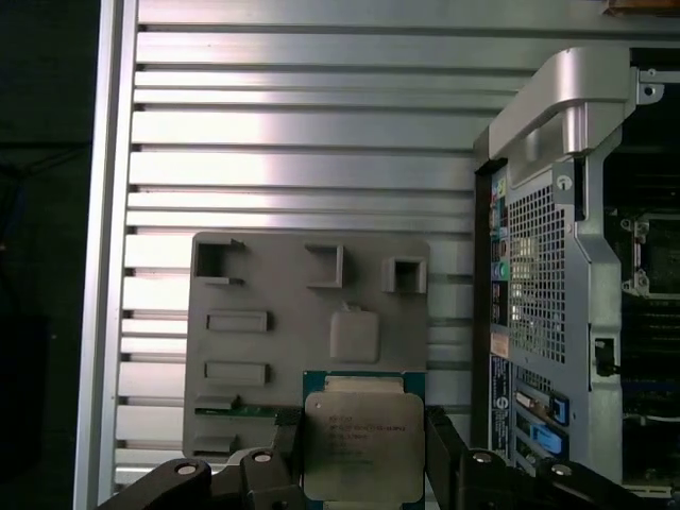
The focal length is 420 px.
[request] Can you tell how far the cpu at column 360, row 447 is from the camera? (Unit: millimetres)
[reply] Approximately 149 mm.
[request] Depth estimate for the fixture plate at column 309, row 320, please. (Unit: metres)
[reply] Estimated at 0.385 m.
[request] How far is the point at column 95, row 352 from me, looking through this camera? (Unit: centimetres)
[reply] Maybe 39.1 cm.
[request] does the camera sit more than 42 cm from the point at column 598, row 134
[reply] No
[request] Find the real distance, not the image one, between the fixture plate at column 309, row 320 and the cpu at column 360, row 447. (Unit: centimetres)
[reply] Straight line: 23.9 cm.
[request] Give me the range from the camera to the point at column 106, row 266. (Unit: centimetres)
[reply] Roughly 39.9 cm.
